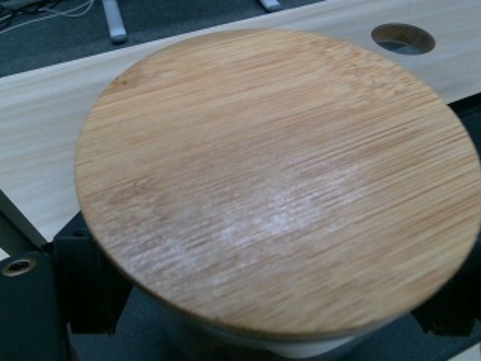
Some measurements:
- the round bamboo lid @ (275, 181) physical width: 5.6 centimetres.
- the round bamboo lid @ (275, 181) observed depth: 4.4 centimetres.
